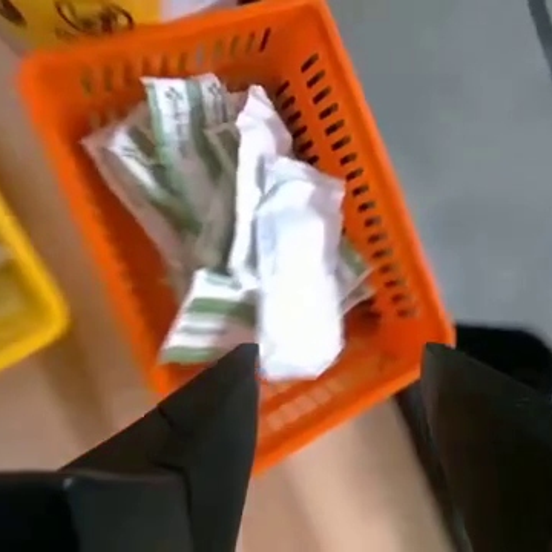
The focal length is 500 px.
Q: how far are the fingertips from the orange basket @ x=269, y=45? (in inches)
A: approximately 5.7 inches
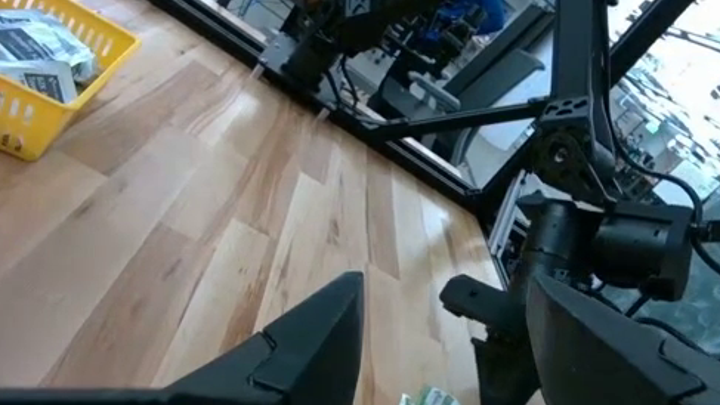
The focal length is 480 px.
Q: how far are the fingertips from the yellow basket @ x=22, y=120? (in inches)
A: approximately 12.2 inches
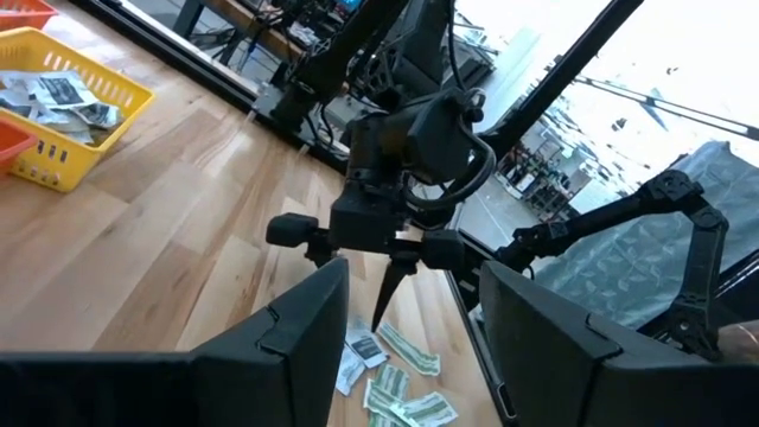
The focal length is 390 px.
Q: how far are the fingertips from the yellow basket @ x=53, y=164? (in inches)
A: approximately 12.6 inches
